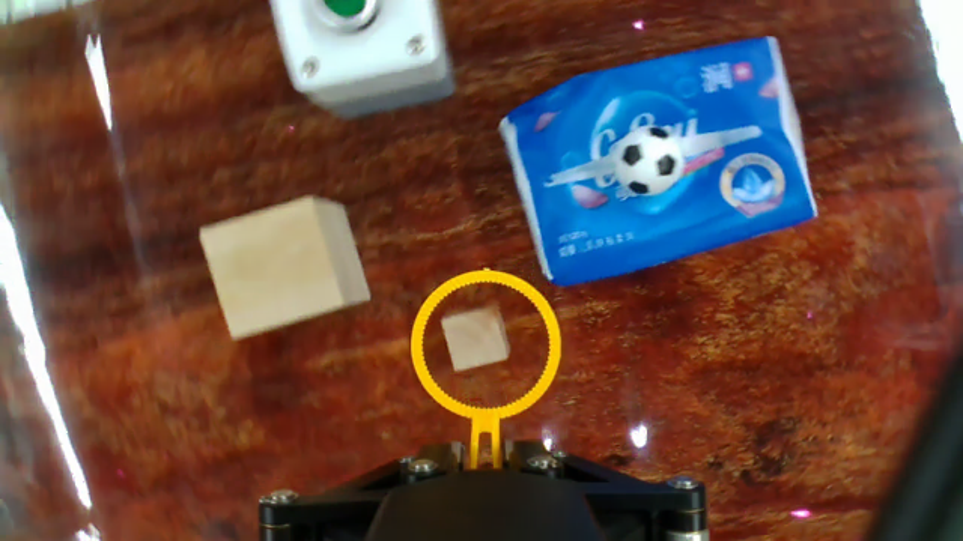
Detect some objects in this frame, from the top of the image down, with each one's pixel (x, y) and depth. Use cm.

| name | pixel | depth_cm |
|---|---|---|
| white button box | [357, 57] | 32.8 |
| blue tissue pack | [626, 169] | 34.4 |
| small wooden cube | [295, 260] | 34.8 |
| small wooden cube | [474, 338] | 37.4 |

